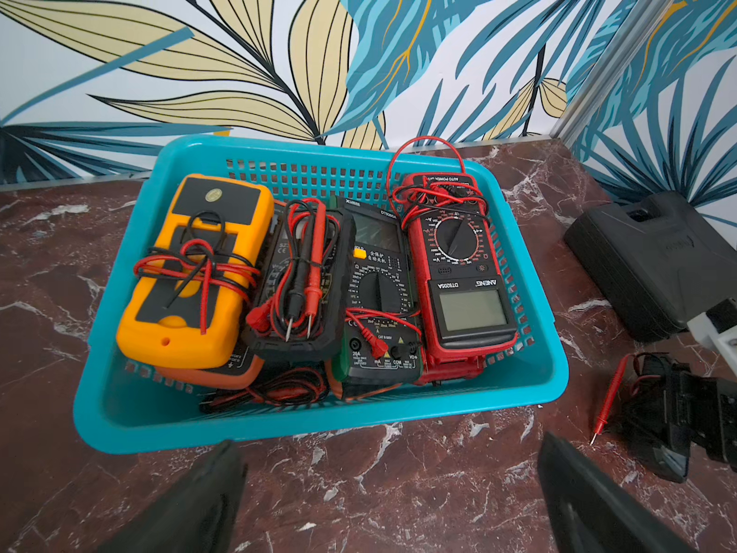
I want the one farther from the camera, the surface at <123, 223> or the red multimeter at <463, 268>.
The surface at <123, 223>.

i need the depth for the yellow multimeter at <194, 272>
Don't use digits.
Two hundred twelve millimetres.

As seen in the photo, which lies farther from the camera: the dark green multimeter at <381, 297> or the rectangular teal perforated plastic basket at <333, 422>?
The dark green multimeter.

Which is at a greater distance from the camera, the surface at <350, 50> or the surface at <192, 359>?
The surface at <350, 50>.

